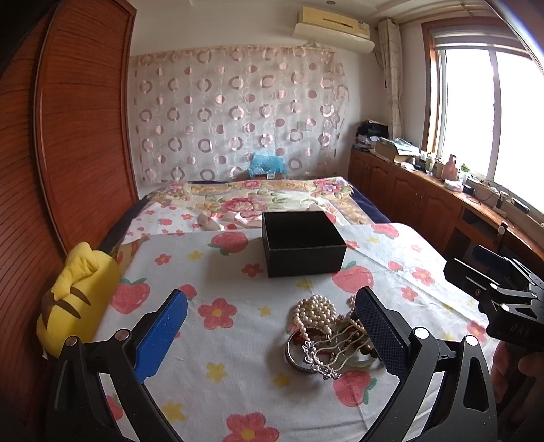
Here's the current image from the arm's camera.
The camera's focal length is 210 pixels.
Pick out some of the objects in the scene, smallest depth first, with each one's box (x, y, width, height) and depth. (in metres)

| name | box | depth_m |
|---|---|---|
| pearl necklace | [293, 295, 43, 46] | 0.272 |
| black open box | [262, 211, 84, 66] | 0.420 |
| floral bed | [122, 177, 249, 67] | 1.100 |
| wooden cabinet | [415, 184, 47, 69] | 1.114 |
| wooden cabinet | [388, 168, 36, 61] | 1.437 |
| cardboard box | [375, 138, 44, 25] | 1.569 |
| patterned curtain | [129, 46, 219, 137] | 1.757 |
| wooden cabinet | [366, 158, 24, 58] | 1.816 |
| blue plastic bag | [248, 154, 38, 24] | 2.107 |

